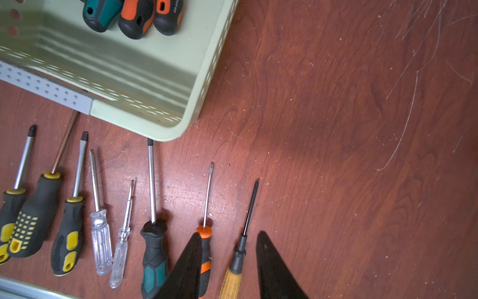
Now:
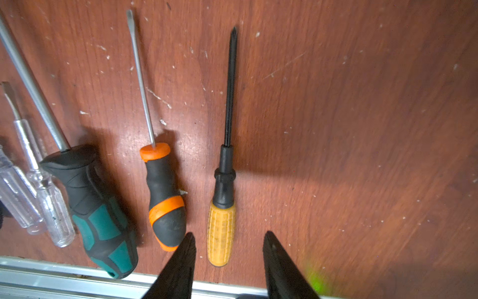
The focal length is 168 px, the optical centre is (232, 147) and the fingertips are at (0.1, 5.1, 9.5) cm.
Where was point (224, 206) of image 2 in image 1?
[236, 272]
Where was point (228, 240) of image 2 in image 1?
[234, 297]
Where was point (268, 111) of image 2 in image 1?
[267, 219]
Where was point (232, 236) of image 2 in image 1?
[237, 294]
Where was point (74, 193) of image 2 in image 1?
[152, 251]
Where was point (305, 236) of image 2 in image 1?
out of view
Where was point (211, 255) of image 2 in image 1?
out of view
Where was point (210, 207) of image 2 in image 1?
[226, 272]
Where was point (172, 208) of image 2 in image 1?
[206, 269]
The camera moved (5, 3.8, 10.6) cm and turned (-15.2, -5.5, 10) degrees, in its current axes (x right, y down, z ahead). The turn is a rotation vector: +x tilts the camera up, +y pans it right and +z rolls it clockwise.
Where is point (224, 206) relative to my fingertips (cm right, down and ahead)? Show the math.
Same point in image 1: (236, 272)
Lens distortion: small
With the camera's turn undone = (236, 272) rotated by (15.2, 5.5, -10) degrees = (266, 211)
Shift in x = 266 − 224 = 42 px
Pixels from centre = 266 − 232 = 34 px
Depth = (focal length × move right − pixels from centre × move ahead) / shift = (168 × 5 − 34 × 10.6) / 42 = (840 − 360.4) / 42 = 479.6 / 42 = 11.4 cm
Right of the camera ≈ -0.6 cm
Down from the camera ≈ 3.7 cm
Offset = (right, down, depth) − fingertips = (-0.6, 3.7, 11.4) − (0.1, 5.1, 9.5) = (-0.7, -1.4, 1.9) cm
Between the fingers? no
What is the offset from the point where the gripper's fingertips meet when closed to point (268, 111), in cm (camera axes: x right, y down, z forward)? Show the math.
Same point in image 1: (267, 219)
Lens distortion: small, but non-square pixels can throw off triangulation
Depth ≈ 11.2 cm
Right of the camera = (x − centre x) × depth / focal length = (268 − 232) × 11.2 / 168 = 2.4 cm
Down from the camera = (y − centre y) × depth / focal length = (111 − 147) × 11.2 / 168 = -2.4 cm
Offset = (right, down, depth) − fingertips = (2.4, -2.4, 11.2) − (0.1, 5.1, 9.5) = (2.3, -7.5, 1.7) cm
Between the fingers? no
